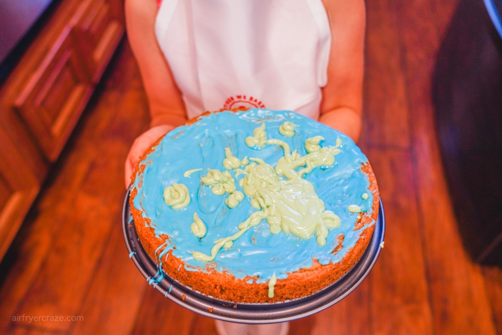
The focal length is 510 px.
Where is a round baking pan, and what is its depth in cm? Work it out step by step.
Position in the image: (250, 310)
Opposite edges: (140, 271), (357, 286)
Size in pixels = sqrt((357 - 140)^2 + (286 - 271)^2) = 218 px
True size ≈ 21.2 cm
Depth = focal length * true size / size in pixels = 510 * 21.2 / 218 = 49.6 cm
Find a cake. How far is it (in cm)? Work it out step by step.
Position in the image: (254, 205)
Opposite edges: (129, 203), (376, 207)
Size in pixels = sqrt((376 - 129)^2 + (207 - 203)^2) = 247 px
True size ≈ 25.1 cm
Depth = focal length * true size / size in pixels = 510 * 25.1 / 247 = 51.8 cm
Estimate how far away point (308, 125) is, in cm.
59.1
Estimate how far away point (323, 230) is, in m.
0.500
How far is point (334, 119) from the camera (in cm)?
66.7
